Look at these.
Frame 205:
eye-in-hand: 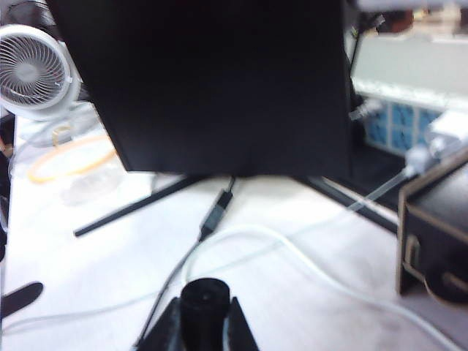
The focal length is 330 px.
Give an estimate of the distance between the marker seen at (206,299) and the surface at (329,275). 0.287 metres
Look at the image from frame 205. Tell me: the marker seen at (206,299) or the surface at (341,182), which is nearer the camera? the marker seen at (206,299)
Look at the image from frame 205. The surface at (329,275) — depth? 0.348 metres
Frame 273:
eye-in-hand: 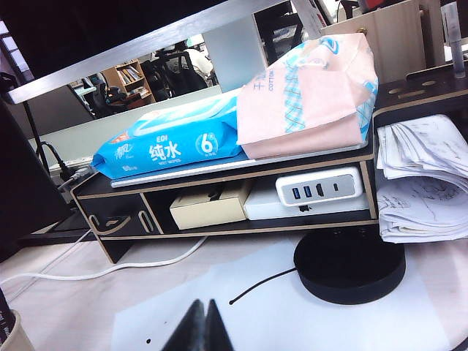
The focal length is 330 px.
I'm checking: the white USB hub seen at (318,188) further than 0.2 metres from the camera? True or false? true
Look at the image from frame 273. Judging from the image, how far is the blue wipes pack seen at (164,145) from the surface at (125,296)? 0.185 metres
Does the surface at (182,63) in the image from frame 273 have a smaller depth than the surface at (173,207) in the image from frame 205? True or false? false
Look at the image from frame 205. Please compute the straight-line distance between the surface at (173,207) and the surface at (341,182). 0.257 metres
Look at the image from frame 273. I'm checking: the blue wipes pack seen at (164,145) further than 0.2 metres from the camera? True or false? true
